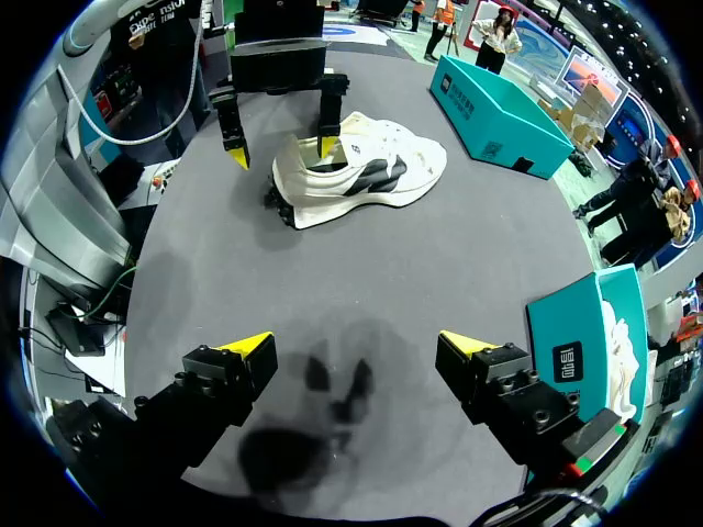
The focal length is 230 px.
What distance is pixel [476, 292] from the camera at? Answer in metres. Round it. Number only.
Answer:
0.30
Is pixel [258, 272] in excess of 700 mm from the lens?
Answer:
No
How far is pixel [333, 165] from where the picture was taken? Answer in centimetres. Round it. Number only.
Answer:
28
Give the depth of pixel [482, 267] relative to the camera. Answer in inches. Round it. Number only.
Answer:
13
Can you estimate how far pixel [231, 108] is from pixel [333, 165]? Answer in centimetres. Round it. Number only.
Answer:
15
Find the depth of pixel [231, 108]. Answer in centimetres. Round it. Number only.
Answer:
17
